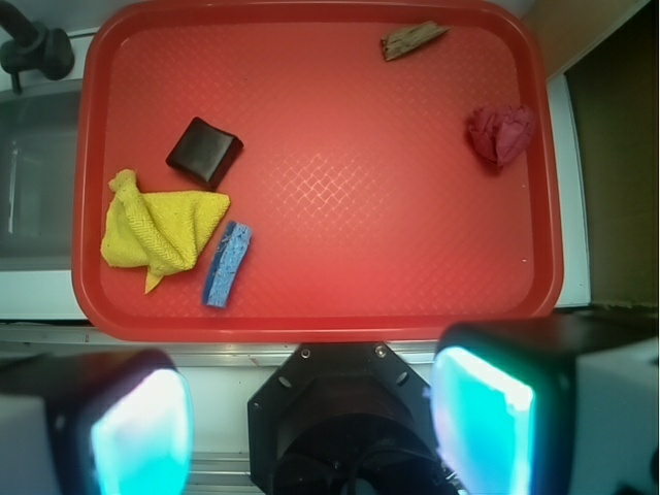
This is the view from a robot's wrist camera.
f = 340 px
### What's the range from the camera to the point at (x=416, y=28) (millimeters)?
290 millimeters

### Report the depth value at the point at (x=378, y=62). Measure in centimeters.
30.1 centimeters

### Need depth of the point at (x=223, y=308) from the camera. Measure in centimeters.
28.7 centimeters

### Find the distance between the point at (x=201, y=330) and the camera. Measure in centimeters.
27.4 centimeters

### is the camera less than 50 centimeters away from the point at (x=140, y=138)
yes

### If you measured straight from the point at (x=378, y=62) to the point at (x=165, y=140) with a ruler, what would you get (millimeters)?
204 millimeters

